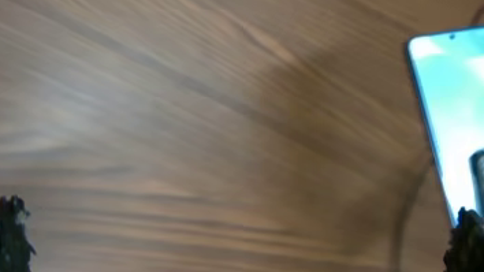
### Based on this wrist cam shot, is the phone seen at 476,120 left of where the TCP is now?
no

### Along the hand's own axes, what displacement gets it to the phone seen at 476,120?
right by 0.162 m, then down by 0.088 m, then forward by 0.195 m

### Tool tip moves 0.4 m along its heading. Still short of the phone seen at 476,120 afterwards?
no

